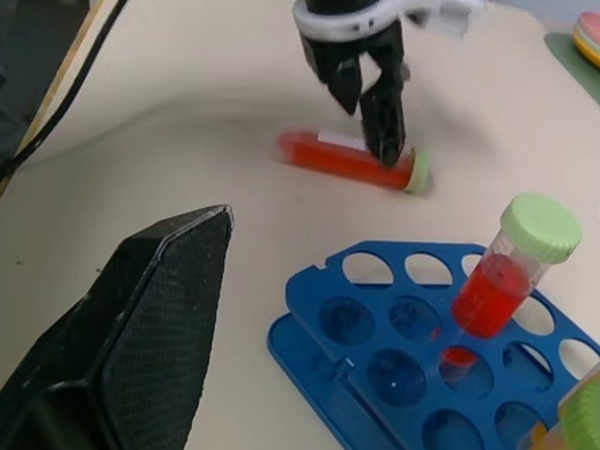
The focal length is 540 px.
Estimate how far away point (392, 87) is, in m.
0.351
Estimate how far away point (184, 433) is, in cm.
7.5
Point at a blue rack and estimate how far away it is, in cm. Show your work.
Location: (433, 435)
Edge pixels: (319, 267), (515, 445)
Size in pixels = √((515 - 319)² + (445 - 267)²) = 265 px
True size ≈ 12.1 cm
Distance from the camera = focal length × true size / size in pixels = 540 × 12.1 / 265 = 24.7 cm
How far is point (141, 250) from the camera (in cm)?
7.3
